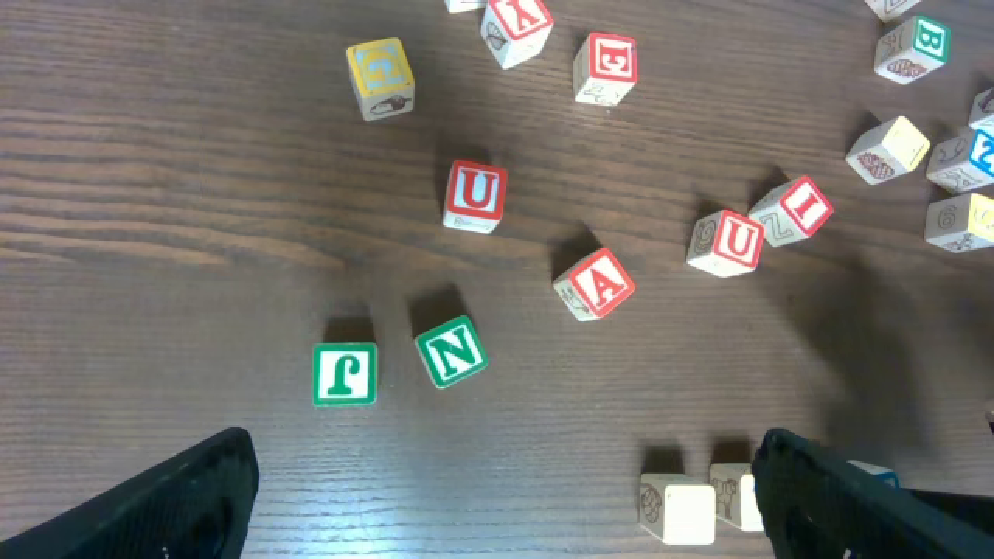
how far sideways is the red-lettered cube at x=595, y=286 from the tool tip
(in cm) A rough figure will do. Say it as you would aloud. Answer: right five centimetres
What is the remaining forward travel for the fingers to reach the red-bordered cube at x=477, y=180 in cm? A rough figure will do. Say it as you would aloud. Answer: twenty centimetres
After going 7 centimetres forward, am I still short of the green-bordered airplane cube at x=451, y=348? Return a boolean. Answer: true
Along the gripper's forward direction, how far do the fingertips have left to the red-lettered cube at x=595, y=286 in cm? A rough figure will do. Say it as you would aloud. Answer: eighteen centimetres
